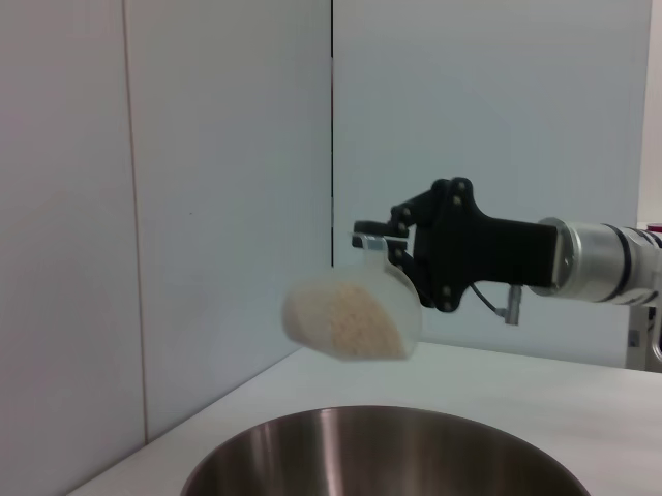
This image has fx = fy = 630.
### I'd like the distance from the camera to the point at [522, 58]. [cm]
About 79.5 centimetres.

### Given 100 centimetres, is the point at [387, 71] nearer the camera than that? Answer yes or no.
Yes

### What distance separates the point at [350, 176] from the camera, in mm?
The camera is 913 millimetres from the point at [350, 176].

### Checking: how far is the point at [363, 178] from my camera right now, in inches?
Roughly 35.6 inches.

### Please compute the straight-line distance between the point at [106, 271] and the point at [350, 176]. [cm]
About 45.3 centimetres, straight-line.

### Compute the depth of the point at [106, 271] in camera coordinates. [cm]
The point at [106, 271] sits about 54.1 centimetres away.

